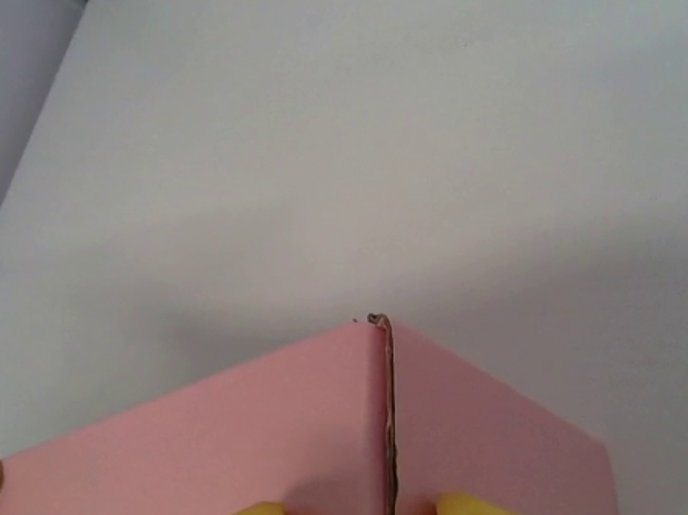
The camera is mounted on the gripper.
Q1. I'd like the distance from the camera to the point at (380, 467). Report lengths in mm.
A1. about 84 mm

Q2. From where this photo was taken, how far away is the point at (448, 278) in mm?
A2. about 210 mm

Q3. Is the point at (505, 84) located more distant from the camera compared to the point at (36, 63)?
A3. nope

